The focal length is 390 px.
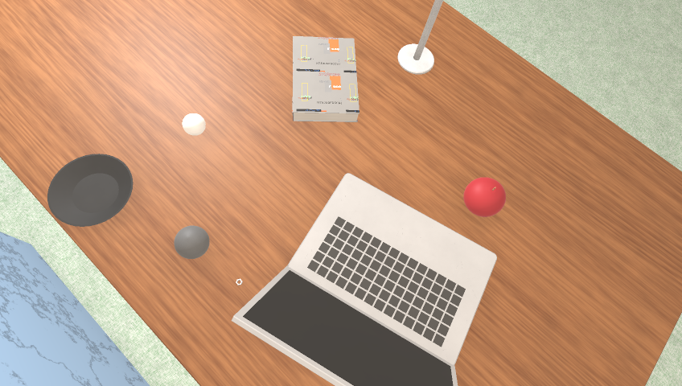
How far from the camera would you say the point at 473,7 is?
218.9 centimetres

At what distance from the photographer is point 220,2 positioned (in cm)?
91.3

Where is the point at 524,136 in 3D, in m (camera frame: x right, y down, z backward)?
(0.402, -0.124, -0.850)

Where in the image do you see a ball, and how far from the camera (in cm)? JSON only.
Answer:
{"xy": [191, 242], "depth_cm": 63.7}

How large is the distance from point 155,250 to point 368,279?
377 millimetres

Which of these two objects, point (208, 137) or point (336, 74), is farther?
point (336, 74)

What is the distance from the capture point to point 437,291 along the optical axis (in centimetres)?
68.8

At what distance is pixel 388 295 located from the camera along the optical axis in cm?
67.7

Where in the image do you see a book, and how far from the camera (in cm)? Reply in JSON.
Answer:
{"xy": [324, 80], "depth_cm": 81.6}

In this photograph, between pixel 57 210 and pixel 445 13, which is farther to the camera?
pixel 445 13

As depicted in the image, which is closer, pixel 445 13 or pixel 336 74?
pixel 336 74

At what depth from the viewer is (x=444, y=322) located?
0.67 m

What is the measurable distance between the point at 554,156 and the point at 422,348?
0.51 metres

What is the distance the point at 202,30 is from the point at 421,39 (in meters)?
0.49

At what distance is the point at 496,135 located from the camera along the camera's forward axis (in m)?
0.84

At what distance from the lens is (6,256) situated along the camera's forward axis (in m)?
1.21

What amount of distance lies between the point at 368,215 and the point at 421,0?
600 millimetres

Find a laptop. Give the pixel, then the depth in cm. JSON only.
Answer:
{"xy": [373, 293], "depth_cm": 67.5}

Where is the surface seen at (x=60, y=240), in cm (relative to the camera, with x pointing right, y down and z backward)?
(-107.3, 18.3, -148.8)

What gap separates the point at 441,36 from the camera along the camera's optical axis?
938 millimetres
